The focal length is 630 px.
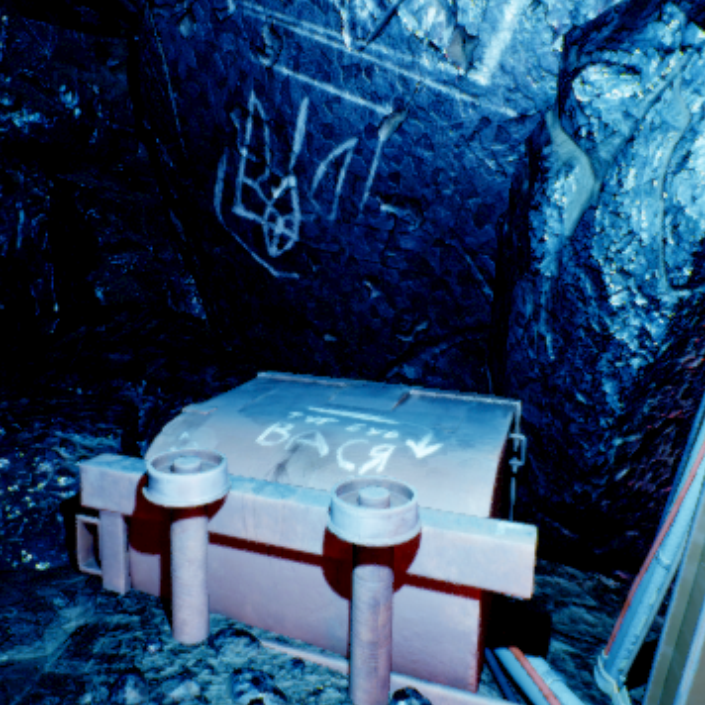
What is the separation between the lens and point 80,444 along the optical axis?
3.15m

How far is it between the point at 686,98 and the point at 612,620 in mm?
2150

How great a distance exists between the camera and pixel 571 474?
2.78 meters

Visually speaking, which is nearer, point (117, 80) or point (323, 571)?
point (323, 571)

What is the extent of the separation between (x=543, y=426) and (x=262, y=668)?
153cm

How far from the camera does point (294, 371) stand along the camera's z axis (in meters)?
4.03

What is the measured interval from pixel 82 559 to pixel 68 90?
136 inches

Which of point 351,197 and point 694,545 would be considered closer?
point 694,545

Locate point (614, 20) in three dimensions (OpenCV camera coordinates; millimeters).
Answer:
(962, -1221, 2286)

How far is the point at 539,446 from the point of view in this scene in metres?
2.90

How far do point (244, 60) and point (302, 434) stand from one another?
1.81 m

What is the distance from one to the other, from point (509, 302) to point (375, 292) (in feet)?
2.84

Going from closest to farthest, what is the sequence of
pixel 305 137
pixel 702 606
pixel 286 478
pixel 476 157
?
pixel 702 606, pixel 286 478, pixel 476 157, pixel 305 137

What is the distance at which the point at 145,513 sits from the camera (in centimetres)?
229

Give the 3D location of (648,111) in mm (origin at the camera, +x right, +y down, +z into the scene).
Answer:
(1050, -859, 2230)

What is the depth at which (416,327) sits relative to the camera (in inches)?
141

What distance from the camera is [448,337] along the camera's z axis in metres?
3.54

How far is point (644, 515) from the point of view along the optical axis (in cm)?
284

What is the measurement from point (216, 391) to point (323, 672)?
1.98 meters

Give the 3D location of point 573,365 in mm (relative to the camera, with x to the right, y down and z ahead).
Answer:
(909, 46, 2633)

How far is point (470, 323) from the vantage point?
3.41 m

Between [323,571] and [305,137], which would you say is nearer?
[323,571]

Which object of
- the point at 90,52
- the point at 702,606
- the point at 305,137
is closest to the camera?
the point at 702,606
